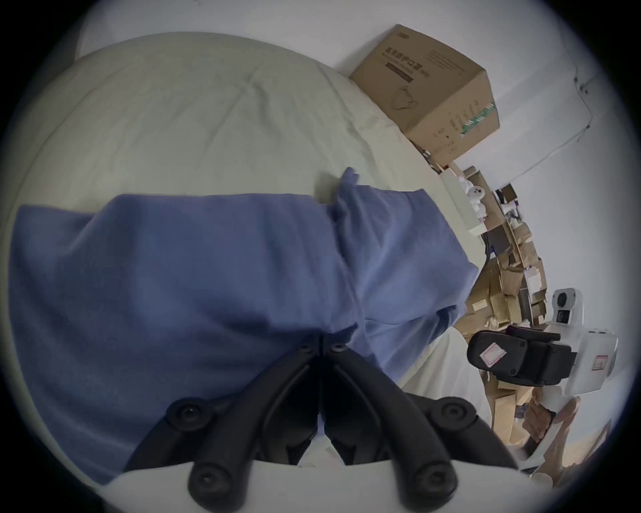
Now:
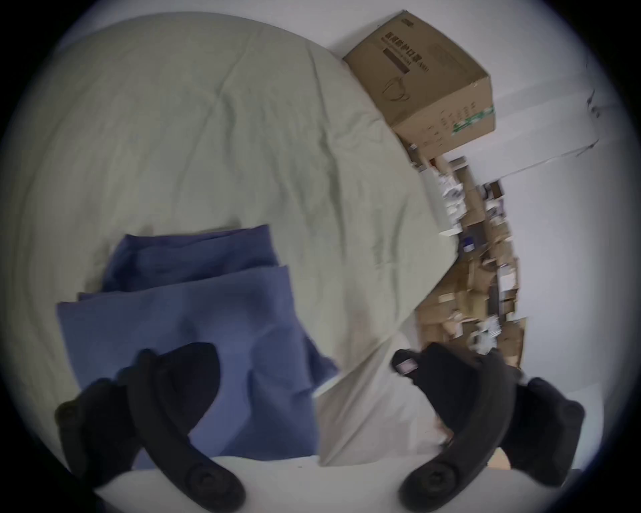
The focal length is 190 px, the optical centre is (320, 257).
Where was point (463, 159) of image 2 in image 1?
[473, 168]
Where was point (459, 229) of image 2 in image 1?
[484, 229]
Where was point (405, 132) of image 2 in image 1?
[418, 138]
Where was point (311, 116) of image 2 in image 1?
[336, 110]
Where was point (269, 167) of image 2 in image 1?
[306, 136]
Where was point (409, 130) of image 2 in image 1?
[421, 136]
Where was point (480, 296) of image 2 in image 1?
[512, 300]
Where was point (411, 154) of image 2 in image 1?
[427, 159]
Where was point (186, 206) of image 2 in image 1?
[221, 150]
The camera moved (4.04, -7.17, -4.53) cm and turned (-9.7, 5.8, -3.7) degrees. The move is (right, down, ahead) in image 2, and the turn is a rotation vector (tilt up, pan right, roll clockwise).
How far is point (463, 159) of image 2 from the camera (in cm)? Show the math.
Match in image 1: (473, 168)
Lens distortion: too large to triangulate
Depth by eye ≈ 192.1 cm
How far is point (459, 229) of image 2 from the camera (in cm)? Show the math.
Match in image 1: (484, 229)
Lens distortion: too large to triangulate
Depth by eye ≈ 75.2 cm
